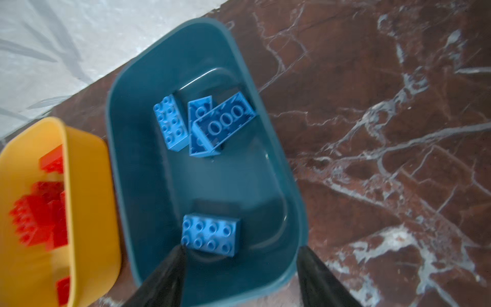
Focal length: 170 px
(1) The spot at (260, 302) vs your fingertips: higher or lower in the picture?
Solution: lower
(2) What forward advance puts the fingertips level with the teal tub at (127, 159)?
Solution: 11.8 cm
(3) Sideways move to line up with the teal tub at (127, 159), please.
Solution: left 12.7 cm
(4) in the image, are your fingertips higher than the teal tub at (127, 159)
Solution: no
